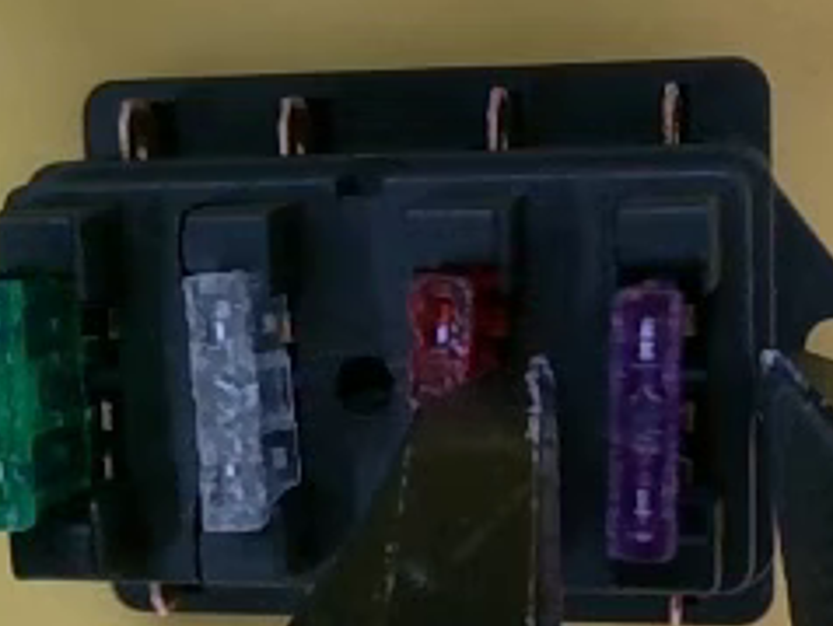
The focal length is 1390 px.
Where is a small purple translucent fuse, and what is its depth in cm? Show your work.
Location: (645, 313)
Edge pixels: (644, 561), (650, 285)
Size in pixels = sqrt((650 - 644)^2 + (561 - 285)^2) = 276 px
Actual size ≈ 2.2 cm
Distance = focal length * actual size / size in pixels = 1390 * 2.2 / 276 = 11.1 cm
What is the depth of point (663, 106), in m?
0.126
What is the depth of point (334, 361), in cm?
11.8
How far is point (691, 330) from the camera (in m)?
0.112
